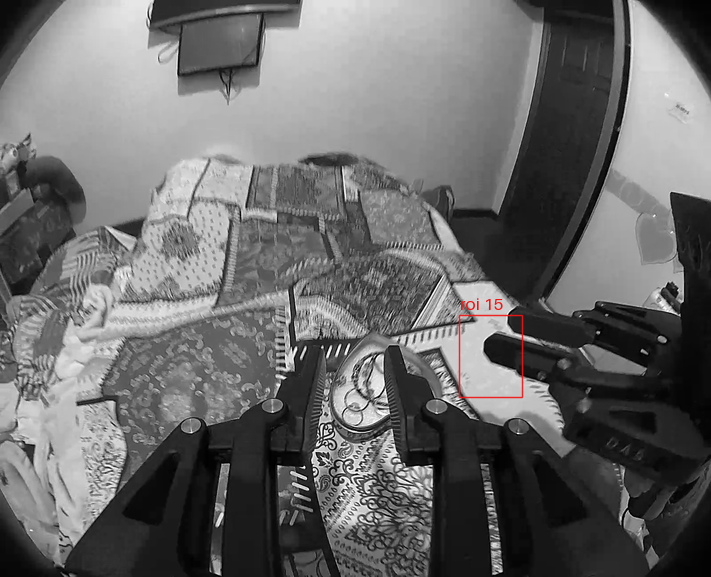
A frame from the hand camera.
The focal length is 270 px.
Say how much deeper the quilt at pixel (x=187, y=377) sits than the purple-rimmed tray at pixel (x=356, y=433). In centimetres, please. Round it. I'd say 4 cm.
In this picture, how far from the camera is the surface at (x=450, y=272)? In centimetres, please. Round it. It's about 42 cm away.
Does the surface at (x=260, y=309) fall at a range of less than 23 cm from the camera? No
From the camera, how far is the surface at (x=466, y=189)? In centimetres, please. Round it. It's roughly 193 cm from the lens.
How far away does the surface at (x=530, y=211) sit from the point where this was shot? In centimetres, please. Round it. Around 172 cm.
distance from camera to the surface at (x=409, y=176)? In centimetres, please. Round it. Looks like 170 cm.
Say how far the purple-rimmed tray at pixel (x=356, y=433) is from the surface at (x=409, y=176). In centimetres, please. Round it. That's roughly 176 cm.
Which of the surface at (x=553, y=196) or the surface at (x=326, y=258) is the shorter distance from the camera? The nearer one is the surface at (x=326, y=258).
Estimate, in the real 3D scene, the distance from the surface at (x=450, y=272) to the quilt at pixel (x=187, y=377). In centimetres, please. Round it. ~40 cm
